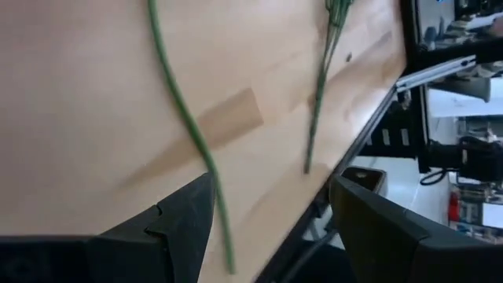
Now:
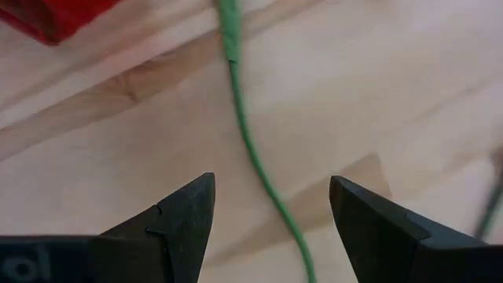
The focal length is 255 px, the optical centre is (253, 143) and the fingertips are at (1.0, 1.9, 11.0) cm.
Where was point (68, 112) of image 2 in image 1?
out of view
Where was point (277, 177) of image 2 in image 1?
[188, 94]
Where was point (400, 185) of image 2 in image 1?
[267, 113]
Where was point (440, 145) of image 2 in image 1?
[284, 88]
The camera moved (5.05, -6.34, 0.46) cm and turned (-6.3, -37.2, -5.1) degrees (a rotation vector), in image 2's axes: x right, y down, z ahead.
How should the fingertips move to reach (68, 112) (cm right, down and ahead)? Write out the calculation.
Match in image 1: out of view, so can't triangulate
Depth by eye ≈ 11.5 cm
Right of the camera = (x − centre x) × depth / focal length = (68 − 253) × 11.5 / 255 = -8.3 cm
Down from the camera = (y − centre y) × depth / focal length = (112 − 143) × 11.5 / 255 = -1.4 cm
From the fingertips = (right, down, depth) − fingertips = (-8.3, -1.4, 11.5) − (1.0, 1.9, 11.0) = (-9.3, -3.3, 0.5) cm
Is that point where the fingertips would close? no
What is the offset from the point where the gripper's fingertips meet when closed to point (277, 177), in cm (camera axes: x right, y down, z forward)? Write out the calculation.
Match in image 1: (188, 94)
Lens distortion: small
With the camera's turn undone = (188, 94) rotated by (6.3, 37.2, 5.1) degrees = (368, 61)
Disparity in y = 61 − 177 = -116 px
Pixels from centre = 61 − 143 = -82 px
Depth = (focal length × move down − pixels from centre × move ahead) / disparity = (255 × (-6.34) − (-82) × 0.46) / (-116) = (-1616.7 − (-37.72)) / (-116) = -1578.98 / (-116) = 13.6 cm
Right of the camera = (x − centre x) × depth / focal length = (277 − 253) × 13.6 / 255 = 1.3 cm
Down from the camera = (y − centre y) × depth / focal length = (177 − 143) × 13.6 / 255 = 1.8 cm
From the fingertips = (right, down, depth) − fingertips = (1.3, 1.8, 13.6) − (1.0, 1.9, 11.0) = (0.3, -0.1, 2.6) cm
Is that point where the fingertips would close? no
